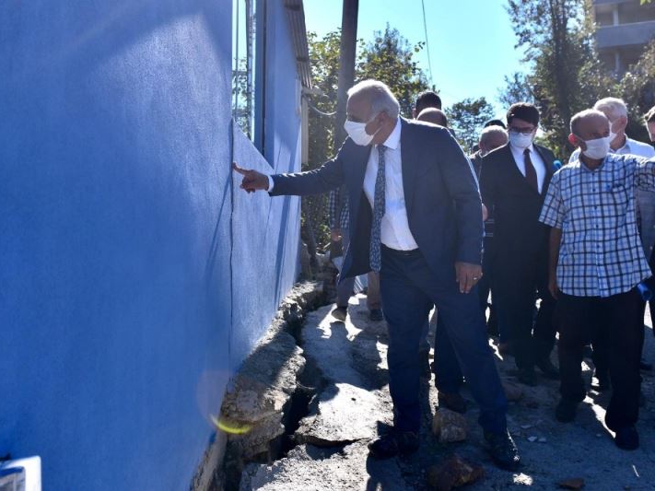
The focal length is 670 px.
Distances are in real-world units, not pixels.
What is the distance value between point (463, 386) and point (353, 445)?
1.30 metres

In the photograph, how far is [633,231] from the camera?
11.9 ft

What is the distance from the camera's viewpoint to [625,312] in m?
3.57

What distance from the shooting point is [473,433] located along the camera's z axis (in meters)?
3.80

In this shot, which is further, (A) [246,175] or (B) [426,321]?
(B) [426,321]

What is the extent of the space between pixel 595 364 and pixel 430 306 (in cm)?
146

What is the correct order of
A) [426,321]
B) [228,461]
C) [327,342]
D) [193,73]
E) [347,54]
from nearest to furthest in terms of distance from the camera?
[193,73]
[228,461]
[426,321]
[327,342]
[347,54]

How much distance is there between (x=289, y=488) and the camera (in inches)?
120

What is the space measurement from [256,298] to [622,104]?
2.74m

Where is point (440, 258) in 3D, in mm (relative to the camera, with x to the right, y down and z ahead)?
(570, 65, 3386)

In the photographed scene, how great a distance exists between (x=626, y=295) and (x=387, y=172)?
4.71ft

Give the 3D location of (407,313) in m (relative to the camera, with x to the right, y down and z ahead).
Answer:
(0.43, 0.36, 3.58)

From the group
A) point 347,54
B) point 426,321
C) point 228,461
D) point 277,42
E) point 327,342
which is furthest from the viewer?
point 347,54

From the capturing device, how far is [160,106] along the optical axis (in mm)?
2210

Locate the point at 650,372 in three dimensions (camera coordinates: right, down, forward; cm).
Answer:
(234, 92, 485)

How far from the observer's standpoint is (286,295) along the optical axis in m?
6.75

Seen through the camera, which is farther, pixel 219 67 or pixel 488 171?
pixel 488 171

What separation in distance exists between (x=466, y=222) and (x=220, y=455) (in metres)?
1.65

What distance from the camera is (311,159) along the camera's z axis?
13806 millimetres

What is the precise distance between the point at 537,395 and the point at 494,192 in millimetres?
1416

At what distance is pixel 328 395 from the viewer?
164 inches

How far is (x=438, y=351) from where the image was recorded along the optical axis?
13.8 ft

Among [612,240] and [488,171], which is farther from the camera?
[488,171]
